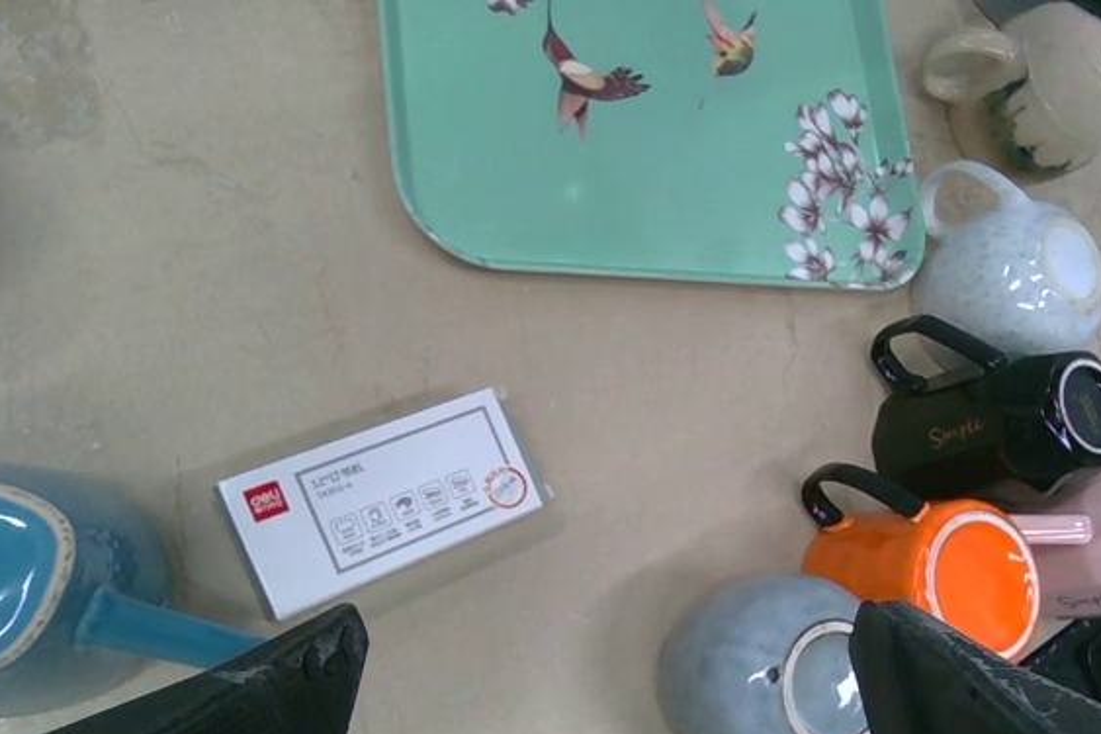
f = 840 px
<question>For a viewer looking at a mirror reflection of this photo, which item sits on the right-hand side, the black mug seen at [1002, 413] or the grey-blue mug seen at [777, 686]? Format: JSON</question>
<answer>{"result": "the grey-blue mug"}</answer>
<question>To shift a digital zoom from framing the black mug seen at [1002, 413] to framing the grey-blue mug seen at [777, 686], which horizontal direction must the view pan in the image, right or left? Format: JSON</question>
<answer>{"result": "left"}</answer>
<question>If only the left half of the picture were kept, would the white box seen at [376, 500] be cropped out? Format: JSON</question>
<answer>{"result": "no"}</answer>
